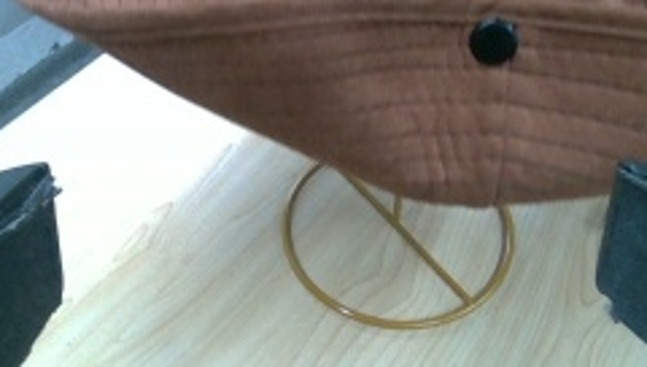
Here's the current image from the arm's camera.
What's the depth to the spot at (x=284, y=354)? Measure in millimeters. No need to be exact.
Answer: Approximately 366 millimeters.
Find the black snap button. Give the pixel, then the depth in millimeters.
Answer: (x=494, y=39), 165 millimeters
How far off is the spot at (x=411, y=6) from the spot at (x=171, y=98)? Measure in millimeters. No need to be exact.
Answer: Approximately 395 millimeters.
